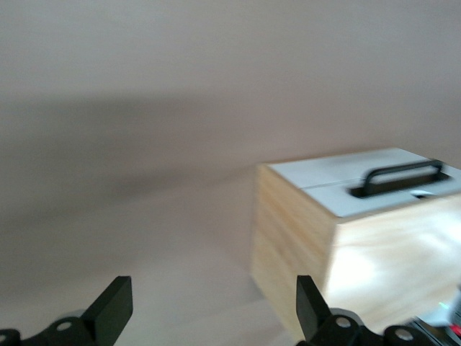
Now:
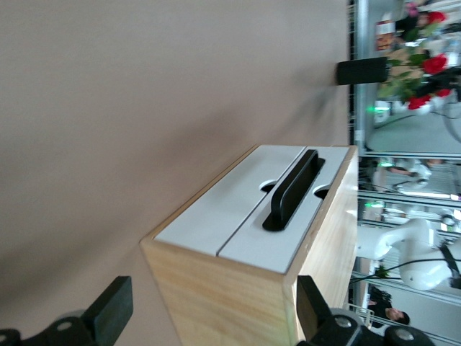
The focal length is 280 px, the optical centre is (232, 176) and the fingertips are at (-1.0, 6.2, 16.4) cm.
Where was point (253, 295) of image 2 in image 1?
[311, 226]
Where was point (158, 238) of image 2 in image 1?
[271, 166]
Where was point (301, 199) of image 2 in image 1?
[395, 189]
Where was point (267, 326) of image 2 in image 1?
[310, 256]
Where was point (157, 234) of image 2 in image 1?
[271, 164]
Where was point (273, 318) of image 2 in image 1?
[317, 249]
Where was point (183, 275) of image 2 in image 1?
[273, 197]
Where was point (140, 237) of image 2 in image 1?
[258, 161]
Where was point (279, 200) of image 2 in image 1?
[371, 177]
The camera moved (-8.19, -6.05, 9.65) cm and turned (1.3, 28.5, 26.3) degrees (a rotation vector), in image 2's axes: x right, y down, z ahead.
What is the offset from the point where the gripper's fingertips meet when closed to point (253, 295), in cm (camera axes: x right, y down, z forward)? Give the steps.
Same point in image 1: (311, 226)
Lens distortion: small
Corrected for the turn = (311, 226) rotated by (-1.3, -28.5, -26.3) degrees = (189, 223)
Parallax in y = 223 - 295 = -72 px
Pixels from centre = 223 - 176 = 47 px
Depth = (focal length * move down - pixels from centre * move ahead) / parallax = (280 * (-6.05) - 47 * 9.65) / (-72) = (-1694 - 453.55) / (-72) = -2147.55 / (-72) = 29.8 cm
Right of the camera ≈ 2.2 cm
Down from the camera ≈ 12.8 cm
Offset = (right, down, depth) - fingertips = (2.2, 12.8, 29.8) - (-1.0, 6.2, 16.4) = (3.2, 6.6, 13.4) cm
Between the fingers? no
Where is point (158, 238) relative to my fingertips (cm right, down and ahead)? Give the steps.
Same point in image 1: (271, 166)
Lens distortion: small
Corrected for the turn = (271, 166) rotated by (-1.3, -28.5, -26.3) degrees = (124, 188)
Parallax in y = 188 - 238 = -50 px
Pixels from centre = 188 - 176 = 12 px
Depth = (focal length * move down - pixels from centre * move ahead) / parallax = (280 * (-6.05) - 12 * 9.65) / (-50) = (-1694 - 115.8) / (-50) = -1809.8 / (-50) = 36.2 cm
Right of the camera = (x - centre x) * depth / focal length = (158 - 232) * 36.2 / 280 = -9.6 cm
Down from the camera = (y - centre y) * depth / focal length = (238 - 176) * 36.2 / 280 = 8.0 cm
Offset = (right, down, depth) - fingertips = (-9.6, 8.0, 36.2) - (-1.0, 6.2, 16.4) = (-8.6, 1.8, 19.8) cm
Between the fingers? no
